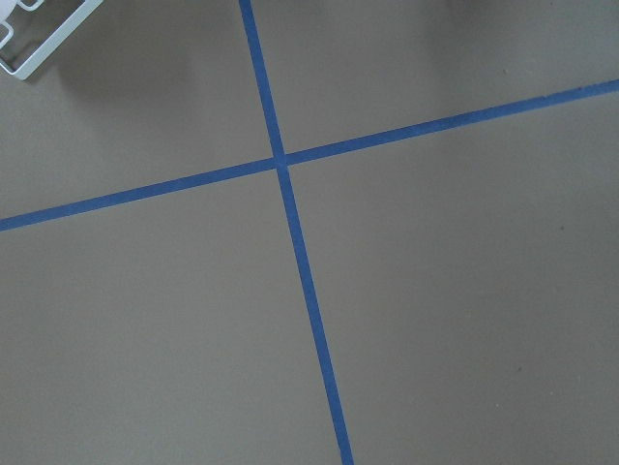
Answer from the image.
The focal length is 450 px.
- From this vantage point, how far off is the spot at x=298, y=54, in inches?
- 15.2 inches
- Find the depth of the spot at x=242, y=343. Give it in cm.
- 38.7 centimetres
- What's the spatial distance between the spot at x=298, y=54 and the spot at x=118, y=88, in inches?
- 6.2 inches
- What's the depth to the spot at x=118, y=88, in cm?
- 38.7 centimetres
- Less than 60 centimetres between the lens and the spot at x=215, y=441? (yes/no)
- yes
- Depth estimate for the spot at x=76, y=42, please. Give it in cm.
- 38.7 centimetres
